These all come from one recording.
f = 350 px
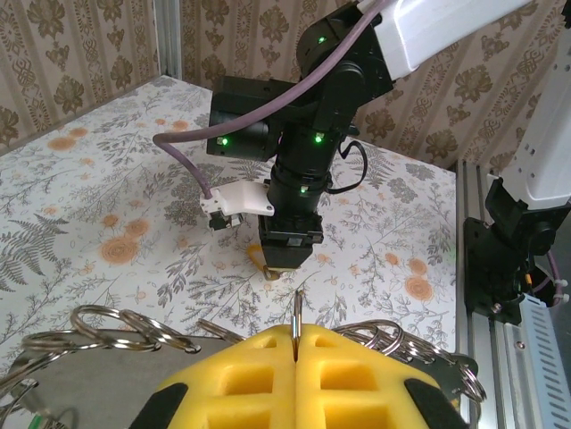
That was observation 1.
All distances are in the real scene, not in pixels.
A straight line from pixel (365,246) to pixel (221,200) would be 24.8cm long.
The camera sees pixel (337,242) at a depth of 51.6cm.
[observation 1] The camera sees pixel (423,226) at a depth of 57.5cm.
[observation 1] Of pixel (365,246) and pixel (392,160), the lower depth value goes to pixel (365,246).
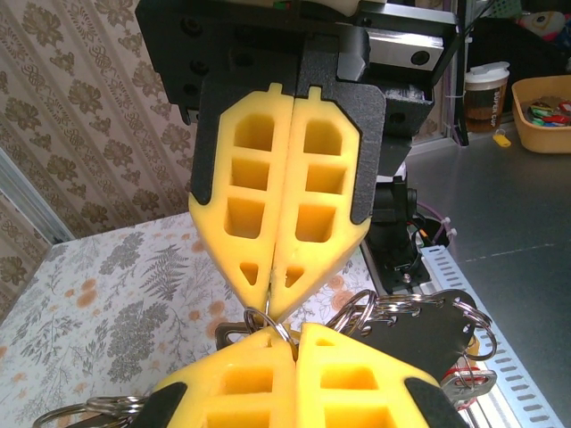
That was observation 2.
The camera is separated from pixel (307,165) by 9.6cm.
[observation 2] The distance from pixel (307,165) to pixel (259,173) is 1.4cm.
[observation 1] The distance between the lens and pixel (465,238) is 56.1cm.
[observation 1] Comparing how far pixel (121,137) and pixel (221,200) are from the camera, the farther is pixel (121,137).
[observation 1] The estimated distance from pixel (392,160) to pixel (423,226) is 19.2cm.
